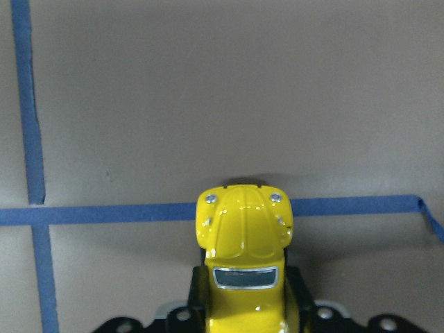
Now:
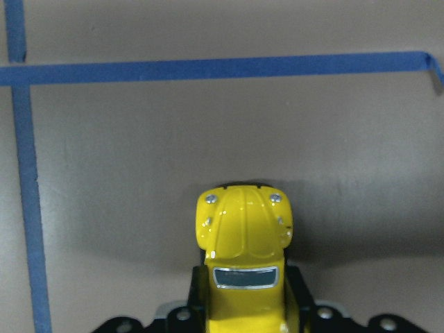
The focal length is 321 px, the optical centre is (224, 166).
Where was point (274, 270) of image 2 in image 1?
moved
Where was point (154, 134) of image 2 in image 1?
[164, 266]
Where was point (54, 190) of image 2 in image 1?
[71, 316]
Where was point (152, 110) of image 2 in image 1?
[163, 245]
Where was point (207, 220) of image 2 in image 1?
moved
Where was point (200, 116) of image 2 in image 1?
hidden
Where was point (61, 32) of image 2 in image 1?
[77, 174]
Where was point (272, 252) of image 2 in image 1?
moved
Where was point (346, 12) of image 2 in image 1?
[343, 156]
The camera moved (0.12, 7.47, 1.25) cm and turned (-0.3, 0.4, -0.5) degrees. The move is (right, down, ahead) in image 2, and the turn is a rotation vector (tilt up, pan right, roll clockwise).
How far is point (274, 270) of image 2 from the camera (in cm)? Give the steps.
Match in image 1: it moved, so can't triangulate
Estimated depth ~ 14.2 cm
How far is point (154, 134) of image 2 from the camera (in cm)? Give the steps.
Match in image 1: (164, 266)
Lens distortion: small
Corrected for the turn = (164, 266) rotated by (0.3, -0.4, 0.5) degrees = (161, 264)
Disparity in y = 264 - 134 = 130 px
Pixels from centre = 264 - 166 = 98 px
Depth = (focal length * move down - pixels from centre * move ahead) / disparity = (321 * 7.47 - 98 * 1.25) / 130 = (2397.87 - 122.5) / 130 = 2275.37 / 130 = 17.5 cm
